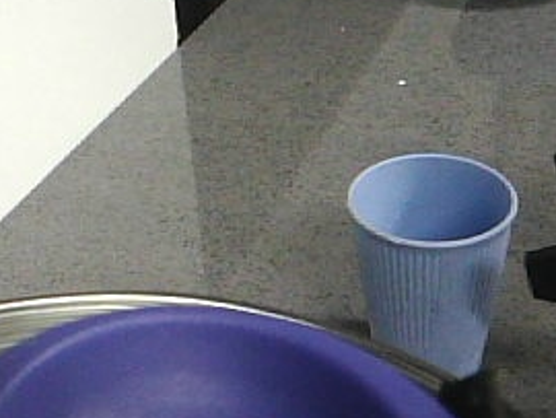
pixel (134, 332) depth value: 11 centimetres
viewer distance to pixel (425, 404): 10 centimetres
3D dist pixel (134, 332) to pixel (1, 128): 60 centimetres
